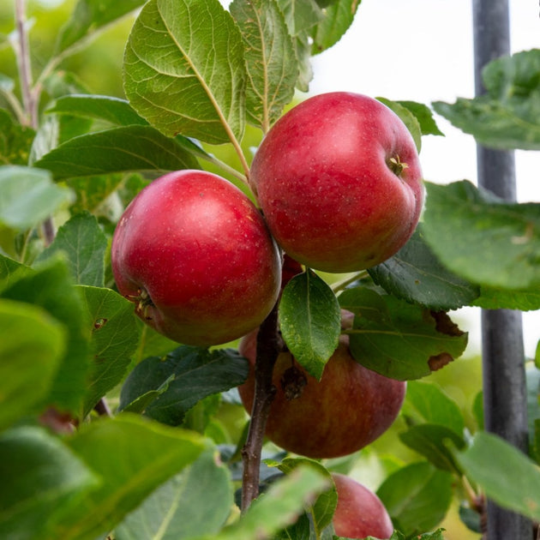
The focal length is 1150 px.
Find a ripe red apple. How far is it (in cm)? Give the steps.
Pixel: (339, 183)
Opposite edges: (322, 95), (355, 270)
Size in pixels = √((355 - 322)² + (270 - 95)²) = 178 px
True size ≈ 7.2 cm
Depth = focal length · true size / size in pixels = 1150 · 7.2 / 178 = 46.5 cm
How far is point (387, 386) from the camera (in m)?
0.549
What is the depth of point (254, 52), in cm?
49.7
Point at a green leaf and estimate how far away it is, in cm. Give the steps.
Pixel: (117, 153)
Opposite edges: (34, 164), (187, 152)
Size in pixels = √((187 - 34)² + (164 - 152)²) = 153 px
True size ≈ 6.9 cm
Depth = focal length · true size / size in pixels = 1150 · 6.9 / 153 = 51.9 cm
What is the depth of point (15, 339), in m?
0.301
